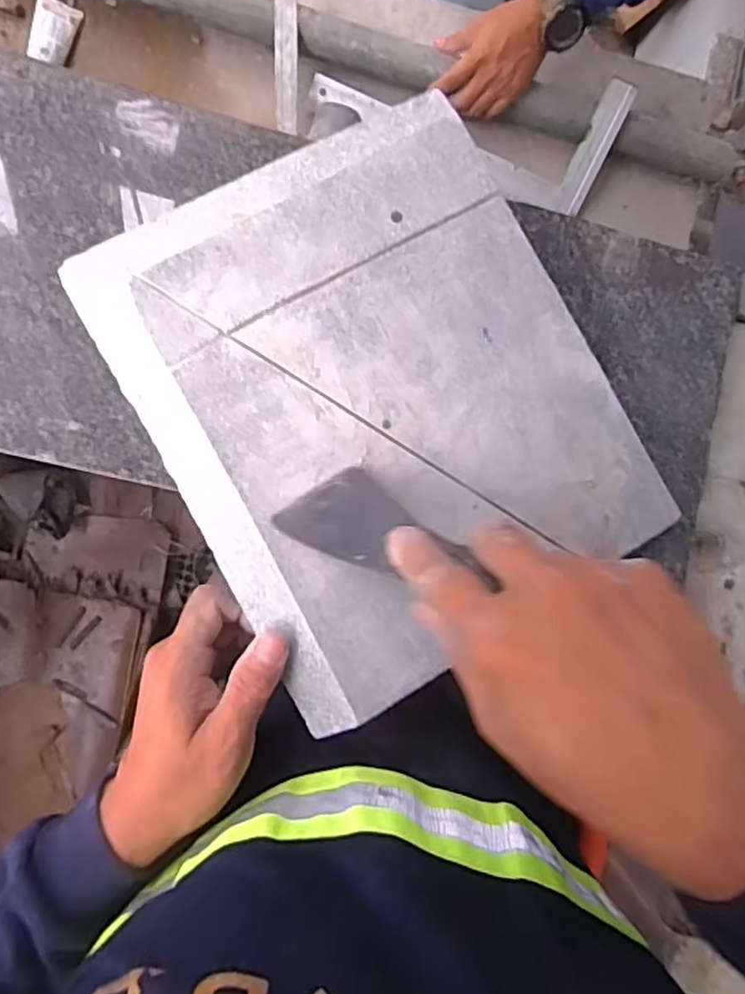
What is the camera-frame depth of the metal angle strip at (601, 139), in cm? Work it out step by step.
Edges: (626, 83), (561, 213)
Real span across the view ≈ 17.7 cm
Apparent span = √((626 - 561)² + (213 - 83)²) = 145 px
Focal length ≈ 640 px
Depth = focal length · real span / apparent span = 640 · 17.7 / 145 = 78.1 cm
